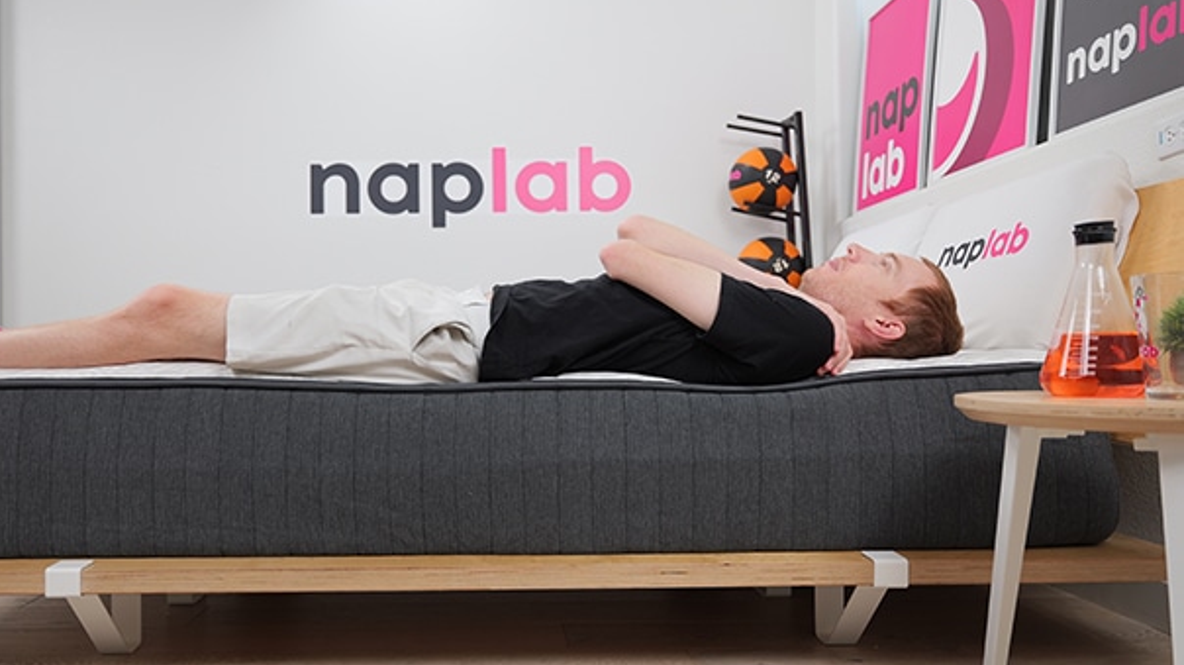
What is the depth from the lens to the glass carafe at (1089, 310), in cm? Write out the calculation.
Edge pixels: (1092, 220), (1092, 398)
Actual size across the line of sight ≈ 22.8 cm
Apparent size = 398 - 220 = 178 px
Focal length ≈ 910 px
Depth = focal length × actual size / apparent size = 910 × 22.8 / 178 = 116.6 cm
